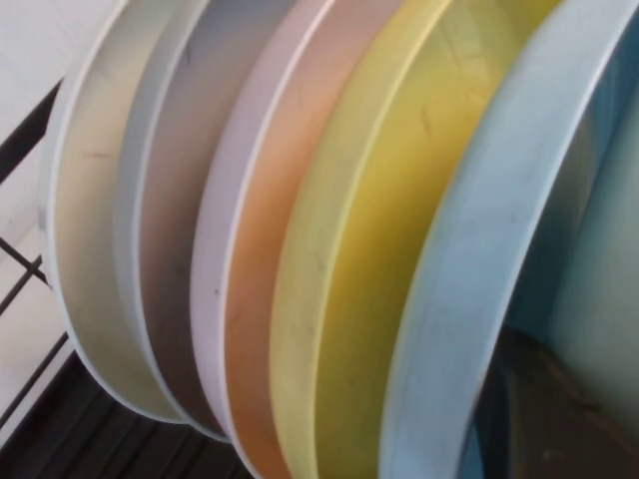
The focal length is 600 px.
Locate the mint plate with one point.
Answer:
[604, 249]

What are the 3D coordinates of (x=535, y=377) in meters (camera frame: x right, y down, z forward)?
(0.034, 0.020, 0.093)

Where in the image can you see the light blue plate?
(470,278)

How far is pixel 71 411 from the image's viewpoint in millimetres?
374

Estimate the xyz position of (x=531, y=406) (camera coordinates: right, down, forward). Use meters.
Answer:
(0.031, 0.022, 0.085)

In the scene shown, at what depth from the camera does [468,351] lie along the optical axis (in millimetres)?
91

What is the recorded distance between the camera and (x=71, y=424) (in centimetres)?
36.8

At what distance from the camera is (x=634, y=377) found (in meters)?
0.09

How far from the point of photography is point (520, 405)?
0.09m

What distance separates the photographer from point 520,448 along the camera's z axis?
0.07m

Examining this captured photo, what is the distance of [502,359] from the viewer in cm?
9.7

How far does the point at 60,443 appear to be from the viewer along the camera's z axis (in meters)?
0.36
